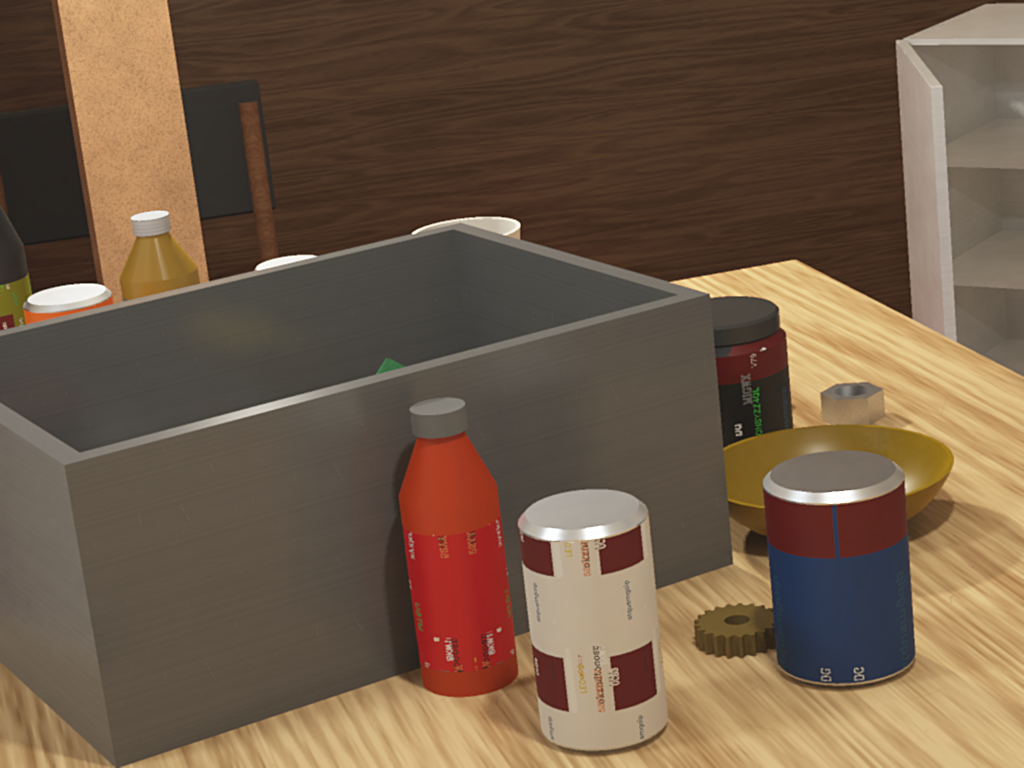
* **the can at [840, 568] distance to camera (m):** 1.21
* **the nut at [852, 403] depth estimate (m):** 1.64
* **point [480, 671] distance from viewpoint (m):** 1.28
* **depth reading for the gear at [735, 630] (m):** 1.30
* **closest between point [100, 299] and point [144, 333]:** point [144, 333]
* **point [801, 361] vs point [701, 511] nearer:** point [701, 511]
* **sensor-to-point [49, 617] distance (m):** 1.28
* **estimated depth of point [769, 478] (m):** 1.24
